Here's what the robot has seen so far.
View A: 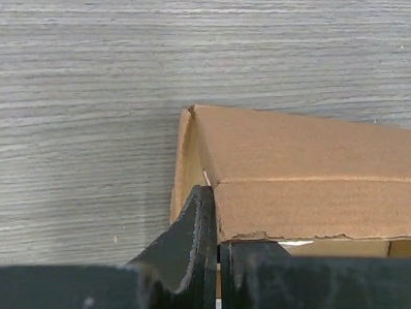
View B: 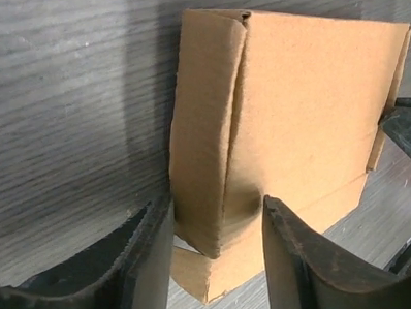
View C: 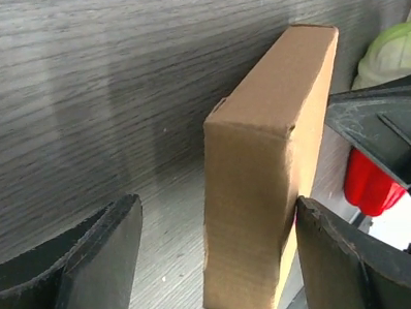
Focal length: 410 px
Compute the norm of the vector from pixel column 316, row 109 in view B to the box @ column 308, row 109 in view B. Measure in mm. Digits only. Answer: 6
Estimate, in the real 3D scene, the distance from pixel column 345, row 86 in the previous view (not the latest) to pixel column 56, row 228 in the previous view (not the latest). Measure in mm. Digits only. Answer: 126
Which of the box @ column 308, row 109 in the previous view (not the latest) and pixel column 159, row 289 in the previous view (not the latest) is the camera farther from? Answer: box @ column 308, row 109 in the previous view (not the latest)
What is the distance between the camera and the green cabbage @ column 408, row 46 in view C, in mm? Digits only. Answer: 298
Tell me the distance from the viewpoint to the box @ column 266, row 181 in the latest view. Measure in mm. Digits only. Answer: 122
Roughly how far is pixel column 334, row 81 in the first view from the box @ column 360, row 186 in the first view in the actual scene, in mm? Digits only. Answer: 125
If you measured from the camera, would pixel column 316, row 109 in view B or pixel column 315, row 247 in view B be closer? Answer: pixel column 315, row 247 in view B
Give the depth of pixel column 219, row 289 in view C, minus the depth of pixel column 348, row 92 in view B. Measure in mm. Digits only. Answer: -25
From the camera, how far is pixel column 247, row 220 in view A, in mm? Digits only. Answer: 101
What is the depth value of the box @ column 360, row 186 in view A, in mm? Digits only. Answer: 118
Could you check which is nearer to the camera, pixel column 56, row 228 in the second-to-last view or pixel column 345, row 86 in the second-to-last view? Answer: pixel column 56, row 228 in the second-to-last view
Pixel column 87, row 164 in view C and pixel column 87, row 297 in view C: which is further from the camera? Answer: pixel column 87, row 164 in view C
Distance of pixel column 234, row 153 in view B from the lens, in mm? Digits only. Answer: 129
